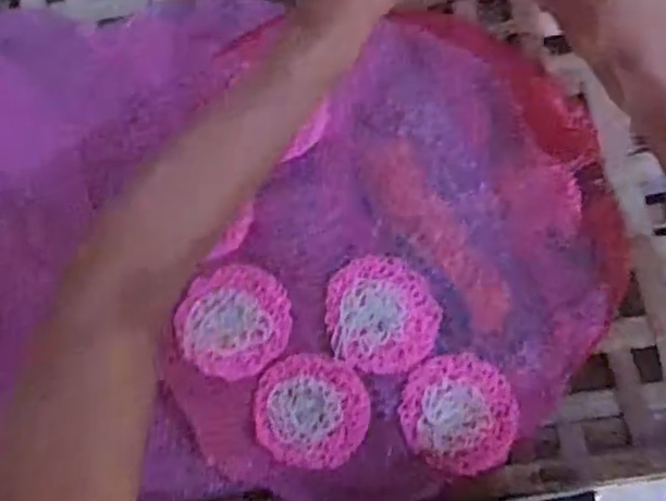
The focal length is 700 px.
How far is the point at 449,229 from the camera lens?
19.85 inches

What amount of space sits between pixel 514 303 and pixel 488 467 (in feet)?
0.375

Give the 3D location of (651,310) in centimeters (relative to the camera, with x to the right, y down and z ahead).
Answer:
(22.7, 4.3, 49.7)

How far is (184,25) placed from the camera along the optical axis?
0.541m

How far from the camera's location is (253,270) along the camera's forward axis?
0.500 m

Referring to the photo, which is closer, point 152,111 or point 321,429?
point 321,429

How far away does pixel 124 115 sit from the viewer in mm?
535

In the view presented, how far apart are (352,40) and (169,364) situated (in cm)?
25.2

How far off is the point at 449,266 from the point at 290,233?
118 mm

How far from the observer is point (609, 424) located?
0.494 meters

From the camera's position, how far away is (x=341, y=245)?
50.5 cm

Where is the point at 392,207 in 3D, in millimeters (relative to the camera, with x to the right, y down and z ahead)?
(43, -31, 508)

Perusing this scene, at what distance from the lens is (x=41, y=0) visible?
555 millimetres

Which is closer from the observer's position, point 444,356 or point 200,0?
point 444,356

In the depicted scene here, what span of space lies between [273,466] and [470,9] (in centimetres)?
36.8

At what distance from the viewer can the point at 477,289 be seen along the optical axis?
498 mm

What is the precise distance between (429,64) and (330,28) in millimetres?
115

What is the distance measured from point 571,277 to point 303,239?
19.3 centimetres

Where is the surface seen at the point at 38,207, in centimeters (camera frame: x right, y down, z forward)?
(-22.4, -3.3, 53.2)

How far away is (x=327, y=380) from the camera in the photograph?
1.600 ft
